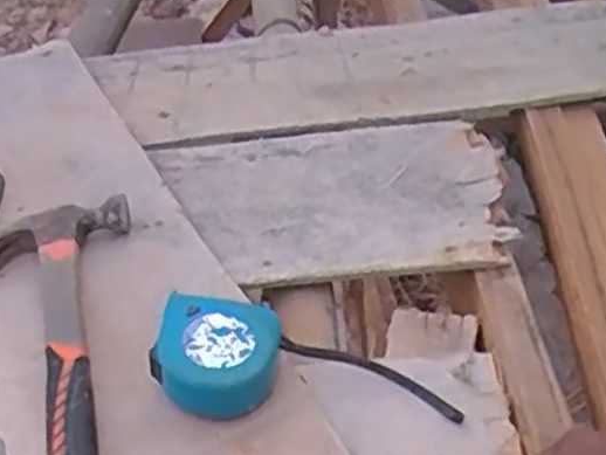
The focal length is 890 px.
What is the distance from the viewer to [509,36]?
3.231 feet

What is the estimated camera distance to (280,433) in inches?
21.42

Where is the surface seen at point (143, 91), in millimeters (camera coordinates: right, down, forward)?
(-173, -148, 953)

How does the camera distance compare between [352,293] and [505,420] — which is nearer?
[505,420]

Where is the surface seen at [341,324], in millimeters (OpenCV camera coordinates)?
(28, 73, 669)

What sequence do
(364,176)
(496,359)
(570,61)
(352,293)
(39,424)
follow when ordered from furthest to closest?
(570,61), (364,176), (352,293), (496,359), (39,424)

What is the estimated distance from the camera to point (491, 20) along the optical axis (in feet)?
3.354

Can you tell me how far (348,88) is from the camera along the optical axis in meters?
0.930

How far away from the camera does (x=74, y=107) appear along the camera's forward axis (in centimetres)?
89.2

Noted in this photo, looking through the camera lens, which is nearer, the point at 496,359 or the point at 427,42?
the point at 496,359

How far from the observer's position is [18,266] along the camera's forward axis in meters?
0.678

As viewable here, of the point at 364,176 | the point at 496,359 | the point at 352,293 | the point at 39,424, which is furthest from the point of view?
the point at 364,176

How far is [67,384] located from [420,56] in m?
0.567

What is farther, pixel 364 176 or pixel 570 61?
pixel 570 61

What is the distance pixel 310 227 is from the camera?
732mm

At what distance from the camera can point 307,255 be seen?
0.704 m

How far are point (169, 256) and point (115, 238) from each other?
0.158ft

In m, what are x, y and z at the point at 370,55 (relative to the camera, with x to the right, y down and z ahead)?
(0.074, -0.190, 0.986)

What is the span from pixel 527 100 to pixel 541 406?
393 millimetres

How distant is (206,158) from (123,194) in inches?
4.84

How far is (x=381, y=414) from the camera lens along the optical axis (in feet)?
1.889

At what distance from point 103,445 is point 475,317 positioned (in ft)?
0.951

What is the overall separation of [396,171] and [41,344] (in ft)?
1.144
